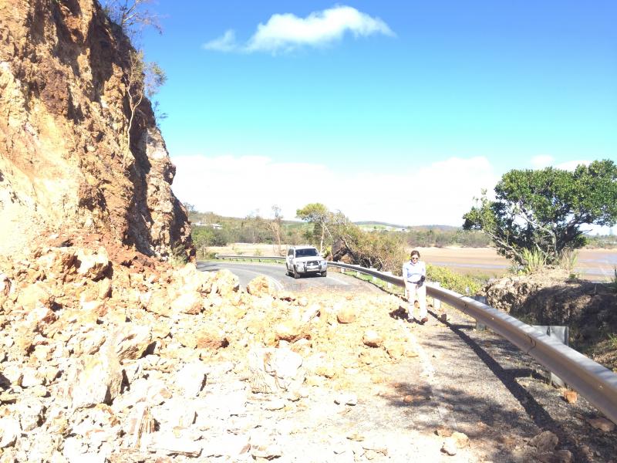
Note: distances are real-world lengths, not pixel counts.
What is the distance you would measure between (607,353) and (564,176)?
76.7 ft

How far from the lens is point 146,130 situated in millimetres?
18000

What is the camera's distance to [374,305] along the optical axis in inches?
445

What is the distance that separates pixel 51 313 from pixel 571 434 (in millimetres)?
6906

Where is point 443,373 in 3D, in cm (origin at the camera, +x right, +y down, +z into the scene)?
(188, 198, 590)

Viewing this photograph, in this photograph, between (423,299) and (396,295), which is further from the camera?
(396,295)

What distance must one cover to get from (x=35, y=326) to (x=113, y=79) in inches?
462

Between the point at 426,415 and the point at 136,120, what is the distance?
1575 cm

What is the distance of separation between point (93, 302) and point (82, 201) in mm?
3615

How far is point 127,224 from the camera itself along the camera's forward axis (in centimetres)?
1221

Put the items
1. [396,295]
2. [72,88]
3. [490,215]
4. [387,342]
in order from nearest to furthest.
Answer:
1. [387,342]
2. [72,88]
3. [396,295]
4. [490,215]

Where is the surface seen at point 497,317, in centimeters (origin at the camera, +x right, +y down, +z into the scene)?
(290, 132, 650)

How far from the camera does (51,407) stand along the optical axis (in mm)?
4441

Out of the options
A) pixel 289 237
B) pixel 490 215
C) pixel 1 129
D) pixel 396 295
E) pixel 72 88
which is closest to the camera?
pixel 1 129

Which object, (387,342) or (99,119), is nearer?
(387,342)

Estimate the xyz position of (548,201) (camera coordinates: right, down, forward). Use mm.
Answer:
(14852, -1883, 26141)

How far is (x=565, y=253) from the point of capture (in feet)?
49.4

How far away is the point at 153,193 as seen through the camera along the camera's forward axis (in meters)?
16.9

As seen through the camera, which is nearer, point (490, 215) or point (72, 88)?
point (72, 88)

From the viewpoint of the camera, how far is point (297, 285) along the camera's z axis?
19.7m

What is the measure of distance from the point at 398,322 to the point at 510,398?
14.7ft

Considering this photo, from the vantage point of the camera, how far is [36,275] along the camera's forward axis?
746 cm

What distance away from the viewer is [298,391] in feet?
17.4
